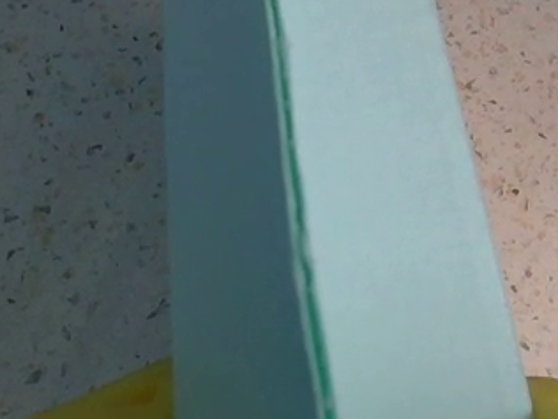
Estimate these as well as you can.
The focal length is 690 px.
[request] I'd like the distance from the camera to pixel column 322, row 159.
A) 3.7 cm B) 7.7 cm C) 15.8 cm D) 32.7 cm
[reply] B) 7.7 cm
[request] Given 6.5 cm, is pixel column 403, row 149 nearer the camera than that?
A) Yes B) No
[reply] B) No
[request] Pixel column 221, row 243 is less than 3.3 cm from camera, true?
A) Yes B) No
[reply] B) No
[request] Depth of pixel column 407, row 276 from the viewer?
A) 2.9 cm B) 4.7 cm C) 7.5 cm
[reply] C) 7.5 cm
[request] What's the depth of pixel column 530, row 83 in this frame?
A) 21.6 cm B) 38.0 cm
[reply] A) 21.6 cm
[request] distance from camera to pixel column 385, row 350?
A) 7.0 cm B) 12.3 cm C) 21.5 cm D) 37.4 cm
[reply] A) 7.0 cm
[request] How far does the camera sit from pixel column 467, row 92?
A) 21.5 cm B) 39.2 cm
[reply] A) 21.5 cm
